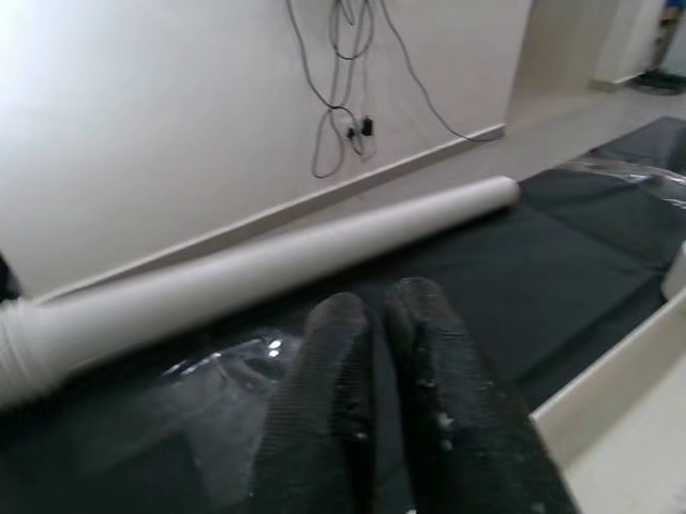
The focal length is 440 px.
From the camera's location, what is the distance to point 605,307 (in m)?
0.28

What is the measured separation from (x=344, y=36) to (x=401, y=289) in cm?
151.3

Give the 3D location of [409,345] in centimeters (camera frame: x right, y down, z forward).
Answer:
(1.1, 1.6, 7.5)

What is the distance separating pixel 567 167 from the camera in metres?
0.42

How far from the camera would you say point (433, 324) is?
0.08 metres

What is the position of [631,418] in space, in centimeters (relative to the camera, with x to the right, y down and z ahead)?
(14.1, 8.2, 21.4)

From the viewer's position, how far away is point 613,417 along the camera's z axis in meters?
0.21

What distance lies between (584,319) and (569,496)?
0.800 ft

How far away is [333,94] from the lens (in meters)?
1.51

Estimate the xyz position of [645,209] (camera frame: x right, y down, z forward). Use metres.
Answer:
(0.252, -0.034, 0.363)

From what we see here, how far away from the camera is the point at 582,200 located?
0.37 m

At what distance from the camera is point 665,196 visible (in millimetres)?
378

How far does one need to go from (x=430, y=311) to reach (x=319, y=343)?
0.071 feet

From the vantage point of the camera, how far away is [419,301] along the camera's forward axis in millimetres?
86

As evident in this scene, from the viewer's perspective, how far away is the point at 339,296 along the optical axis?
0.309 ft
